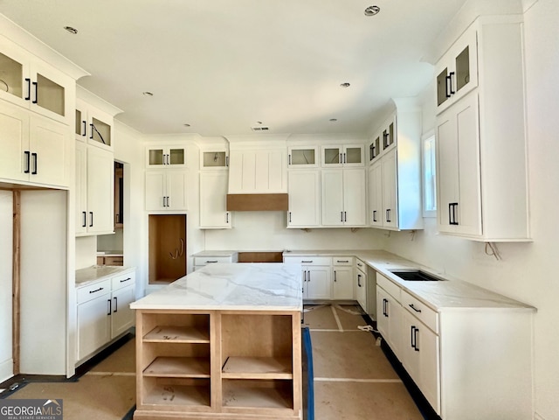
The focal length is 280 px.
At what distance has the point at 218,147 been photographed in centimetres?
507

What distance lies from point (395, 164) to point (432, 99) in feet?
2.62

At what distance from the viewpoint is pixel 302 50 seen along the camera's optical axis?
2314mm

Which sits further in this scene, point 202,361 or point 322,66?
point 322,66

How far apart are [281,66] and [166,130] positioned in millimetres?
2688

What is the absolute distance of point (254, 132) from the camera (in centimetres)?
460

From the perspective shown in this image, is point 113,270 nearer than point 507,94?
No

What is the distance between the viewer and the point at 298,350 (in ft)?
6.24

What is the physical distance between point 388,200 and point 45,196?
3.80 m

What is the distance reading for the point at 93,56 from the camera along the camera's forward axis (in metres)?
2.39

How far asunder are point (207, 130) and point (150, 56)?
2.13 meters

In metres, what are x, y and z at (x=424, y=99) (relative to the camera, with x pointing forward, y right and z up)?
(3.20, 1.64, 1.25)

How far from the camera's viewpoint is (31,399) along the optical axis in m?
2.29

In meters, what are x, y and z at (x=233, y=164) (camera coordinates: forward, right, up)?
(4.92, -0.80, 0.80)

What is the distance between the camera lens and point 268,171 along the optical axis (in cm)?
491

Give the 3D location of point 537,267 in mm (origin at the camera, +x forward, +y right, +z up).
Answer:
(1751, 1602, -355)

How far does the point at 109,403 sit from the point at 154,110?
3.15 metres

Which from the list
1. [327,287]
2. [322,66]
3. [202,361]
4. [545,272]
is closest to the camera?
[545,272]

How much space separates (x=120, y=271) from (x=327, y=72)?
3.19 m

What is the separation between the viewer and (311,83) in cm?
290

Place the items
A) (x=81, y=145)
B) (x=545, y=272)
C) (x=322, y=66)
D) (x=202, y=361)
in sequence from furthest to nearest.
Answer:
(x=81, y=145)
(x=322, y=66)
(x=202, y=361)
(x=545, y=272)

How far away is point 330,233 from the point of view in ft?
17.2

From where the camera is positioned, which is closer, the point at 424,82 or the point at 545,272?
the point at 545,272
